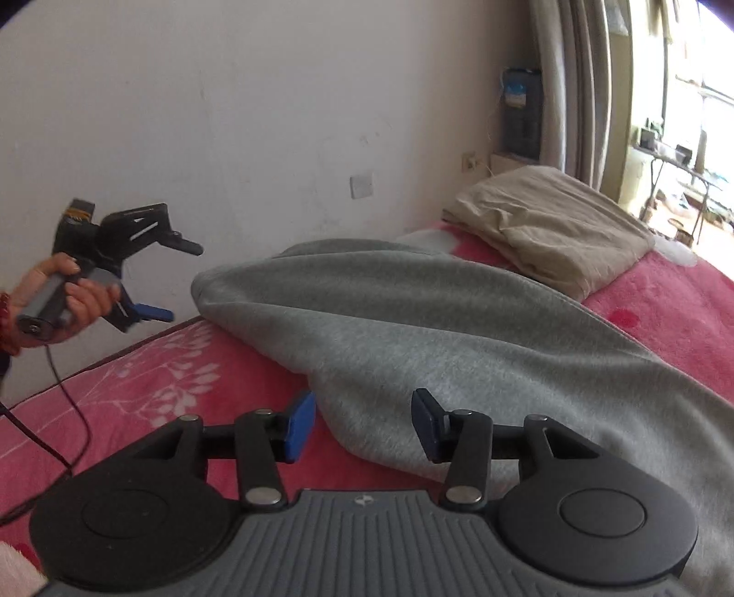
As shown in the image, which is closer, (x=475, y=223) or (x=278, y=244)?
(x=475, y=223)

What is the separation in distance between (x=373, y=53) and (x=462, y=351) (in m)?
1.17

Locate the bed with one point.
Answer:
[137, 391]

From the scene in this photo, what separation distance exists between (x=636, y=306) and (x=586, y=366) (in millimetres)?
160

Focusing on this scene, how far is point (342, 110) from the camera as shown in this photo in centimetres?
102.5

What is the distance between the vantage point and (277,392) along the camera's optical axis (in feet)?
0.94

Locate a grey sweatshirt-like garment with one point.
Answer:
(458,331)

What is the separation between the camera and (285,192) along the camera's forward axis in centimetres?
110.7

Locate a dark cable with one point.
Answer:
(81, 417)

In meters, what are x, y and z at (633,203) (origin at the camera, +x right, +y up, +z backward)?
(1.593, 0.683, -1.522)

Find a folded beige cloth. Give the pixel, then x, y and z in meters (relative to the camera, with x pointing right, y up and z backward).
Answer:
(550, 229), at (0.226, 0.109, -0.372)

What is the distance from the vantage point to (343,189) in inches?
47.42

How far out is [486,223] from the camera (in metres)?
0.39

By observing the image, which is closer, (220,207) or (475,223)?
(475,223)

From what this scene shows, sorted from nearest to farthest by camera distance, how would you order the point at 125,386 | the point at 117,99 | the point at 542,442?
the point at 542,442, the point at 125,386, the point at 117,99

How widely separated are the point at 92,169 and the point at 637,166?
2.48m

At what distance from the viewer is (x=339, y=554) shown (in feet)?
0.14

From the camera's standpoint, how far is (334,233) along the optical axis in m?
1.28

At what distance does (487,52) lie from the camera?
106.2 centimetres

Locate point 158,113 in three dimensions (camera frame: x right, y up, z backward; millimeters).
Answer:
(-623, 609, -752)

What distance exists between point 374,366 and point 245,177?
3.301 feet
